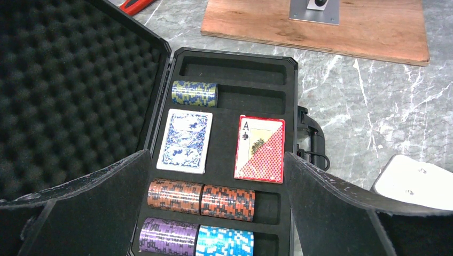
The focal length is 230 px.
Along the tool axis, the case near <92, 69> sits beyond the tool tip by 17.9 cm.
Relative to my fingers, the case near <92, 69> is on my left.
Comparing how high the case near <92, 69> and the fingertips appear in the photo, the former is higher.
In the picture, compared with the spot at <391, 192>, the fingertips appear higher.
